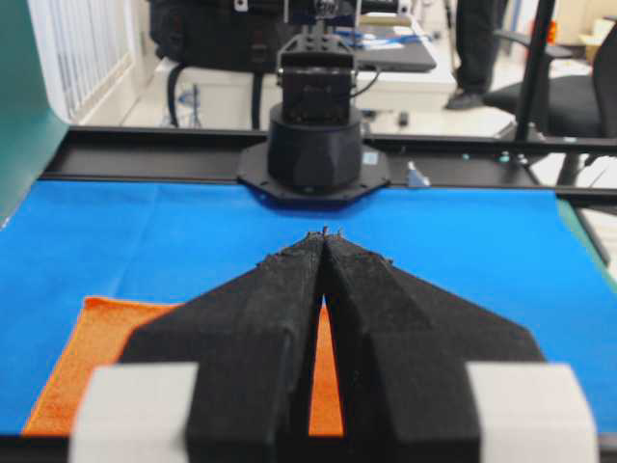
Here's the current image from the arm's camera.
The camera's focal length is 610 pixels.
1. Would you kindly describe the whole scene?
A black gripper with pale pads at its base reaches over a table with a bright blue covering, where an orange cloth lies partly hidden behind it. At the far edge of the table, a black robot base stands on a dark metal rail. Behind it are a white surface with items on it and what looks like a dark chair.
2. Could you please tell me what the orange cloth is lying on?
The orange cloth is lying on a blue surface.
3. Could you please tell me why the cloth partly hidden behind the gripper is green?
It's actually orange, not green.
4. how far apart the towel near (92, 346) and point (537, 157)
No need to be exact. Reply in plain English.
Point (537, 157) lies at a distance from the towel near (92, 346) of about 706 mm.
